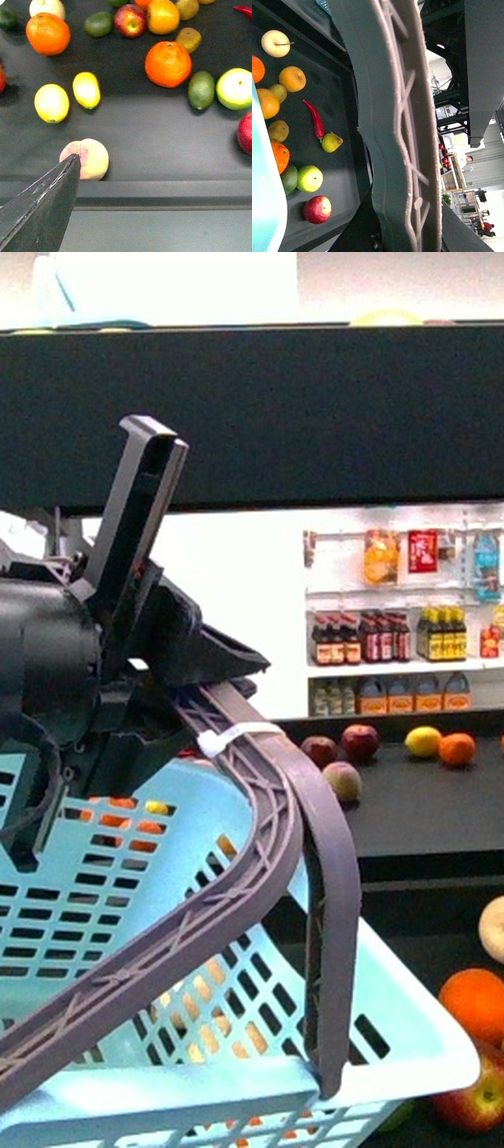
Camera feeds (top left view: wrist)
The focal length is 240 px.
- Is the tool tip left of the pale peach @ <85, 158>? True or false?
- false
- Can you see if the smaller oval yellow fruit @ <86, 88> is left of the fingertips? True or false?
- true
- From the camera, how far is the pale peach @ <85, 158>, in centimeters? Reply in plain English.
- The distance between the camera and the pale peach @ <85, 158> comes out to 41.1cm.
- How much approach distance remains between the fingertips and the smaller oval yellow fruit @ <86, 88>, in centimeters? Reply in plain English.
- Along where the gripper points, the separation between its tips and the smaller oval yellow fruit @ <86, 88> is 37.9cm.
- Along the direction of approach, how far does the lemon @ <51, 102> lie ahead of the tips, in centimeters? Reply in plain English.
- Along where the gripper points, the separation between its tips and the lemon @ <51, 102> is 34.3cm.
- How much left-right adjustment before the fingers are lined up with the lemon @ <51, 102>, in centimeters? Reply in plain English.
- The left-right offset of the lemon @ <51, 102> with respect to the end effector is 21.7cm left.
